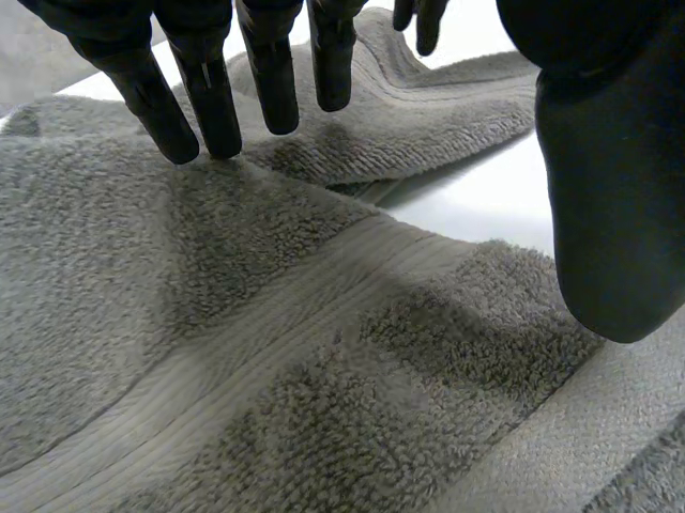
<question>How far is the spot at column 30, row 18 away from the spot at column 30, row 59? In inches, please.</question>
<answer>2.3 in.</answer>
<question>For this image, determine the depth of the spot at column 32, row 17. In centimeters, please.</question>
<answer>63.2 cm.</answer>
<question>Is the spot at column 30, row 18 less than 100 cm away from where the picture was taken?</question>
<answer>Yep.</answer>
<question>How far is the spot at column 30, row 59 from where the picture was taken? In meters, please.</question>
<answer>0.642 m.</answer>
